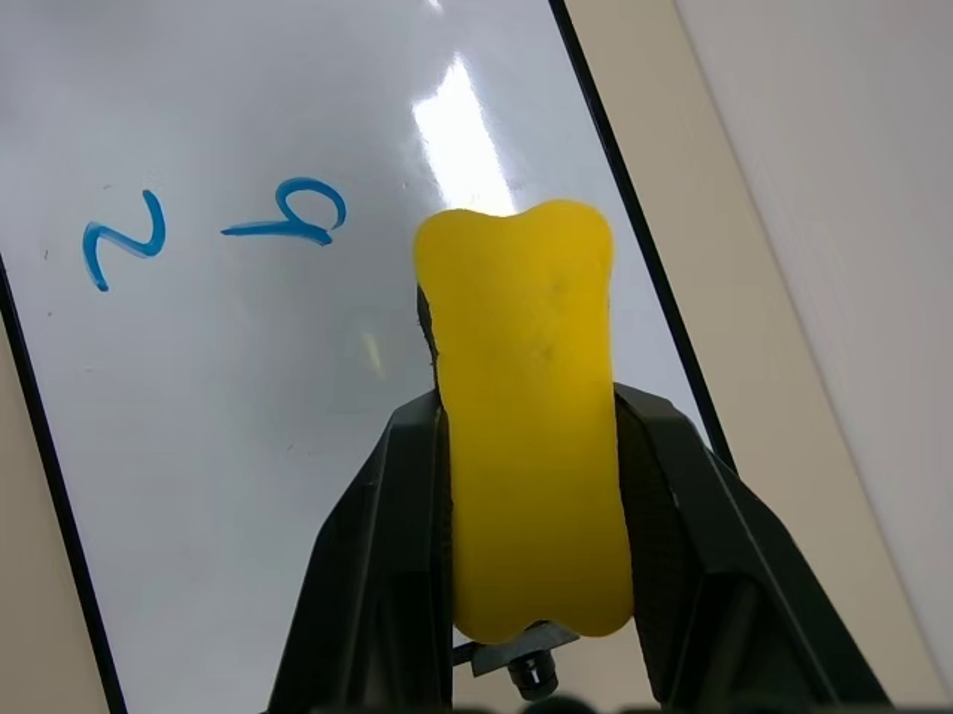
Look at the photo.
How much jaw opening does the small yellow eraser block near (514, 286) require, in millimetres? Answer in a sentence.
The real-world width of the small yellow eraser block near (514, 286) is close to 23 mm.
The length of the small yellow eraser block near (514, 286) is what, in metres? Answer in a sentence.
The estimate for the length of the small yellow eraser block near (514, 286) is 0.057 m.
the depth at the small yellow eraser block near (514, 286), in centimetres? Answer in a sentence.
From the lens, the small yellow eraser block near (514, 286) is about 8.6 cm away.
